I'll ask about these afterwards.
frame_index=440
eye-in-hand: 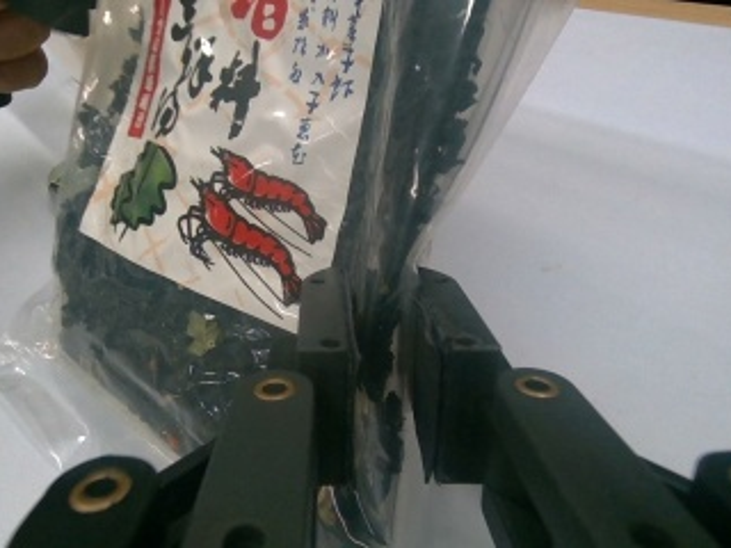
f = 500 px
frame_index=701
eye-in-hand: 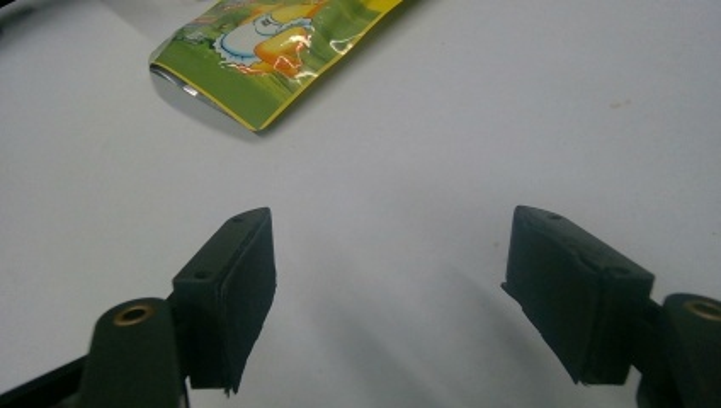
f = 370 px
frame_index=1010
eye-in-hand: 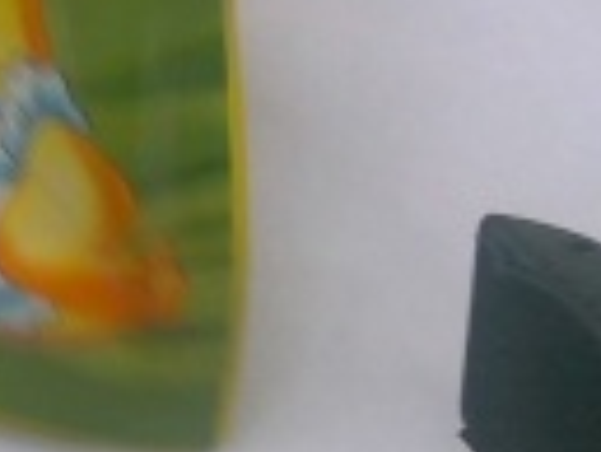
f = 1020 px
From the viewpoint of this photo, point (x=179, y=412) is 16.4 cm away.
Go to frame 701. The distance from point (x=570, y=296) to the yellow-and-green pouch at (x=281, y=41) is 18.3 cm.
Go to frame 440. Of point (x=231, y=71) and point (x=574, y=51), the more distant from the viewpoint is point (x=574, y=51).
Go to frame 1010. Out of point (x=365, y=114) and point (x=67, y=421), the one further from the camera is point (x=365, y=114).
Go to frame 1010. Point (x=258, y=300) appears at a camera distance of 18.9 cm.
